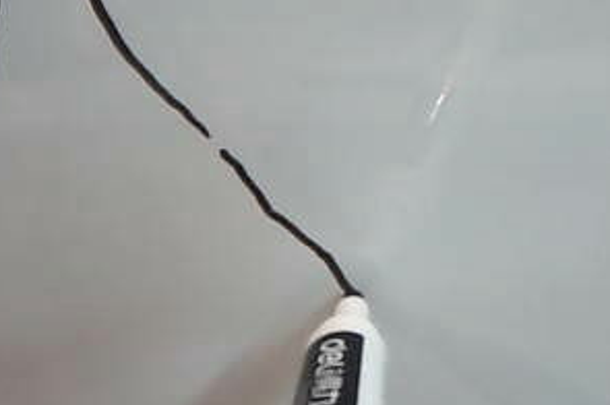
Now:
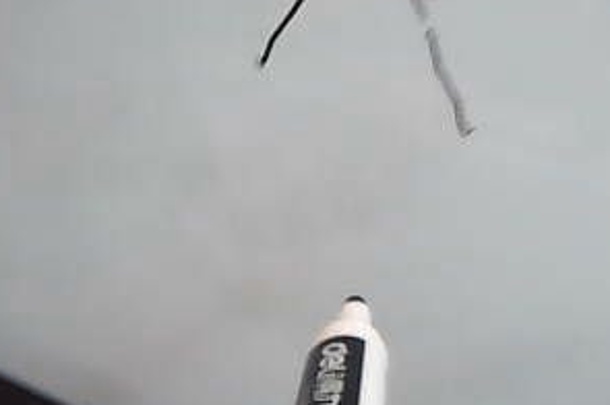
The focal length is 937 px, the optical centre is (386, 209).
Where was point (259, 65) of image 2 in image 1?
out of view
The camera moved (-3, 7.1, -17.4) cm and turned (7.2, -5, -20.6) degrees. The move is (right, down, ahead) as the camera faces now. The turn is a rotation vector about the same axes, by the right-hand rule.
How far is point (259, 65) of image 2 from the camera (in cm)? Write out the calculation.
Same point in image 1: out of view, so can't triangulate
Depth ≈ 39.3 cm
